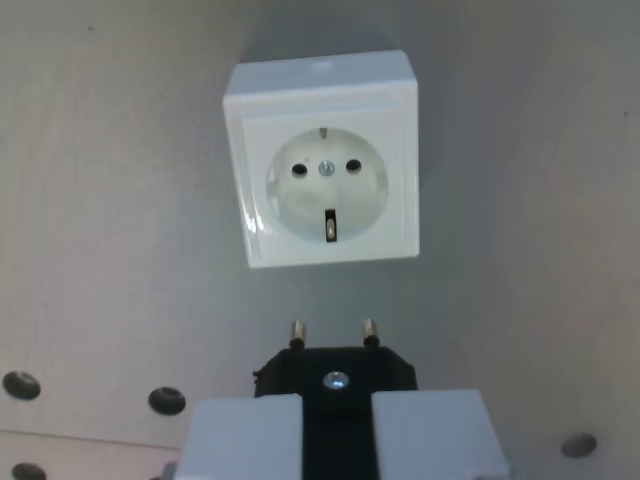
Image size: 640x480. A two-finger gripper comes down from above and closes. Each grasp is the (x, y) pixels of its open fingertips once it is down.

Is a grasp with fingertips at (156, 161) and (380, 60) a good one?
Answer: No

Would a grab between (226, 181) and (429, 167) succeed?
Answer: Yes

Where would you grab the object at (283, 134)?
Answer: [[213, 162], [437, 145]]

